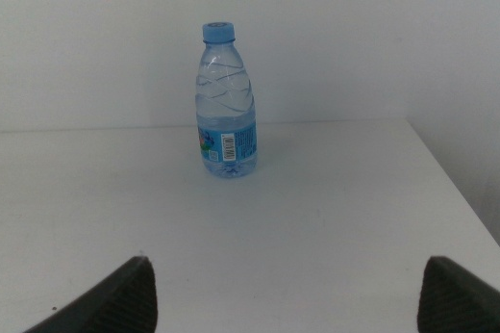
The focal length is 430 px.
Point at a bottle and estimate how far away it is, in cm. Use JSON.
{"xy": [223, 97], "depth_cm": 46.0}
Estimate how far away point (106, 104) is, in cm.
62.0
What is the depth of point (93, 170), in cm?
53.1
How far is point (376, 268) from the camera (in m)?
0.364
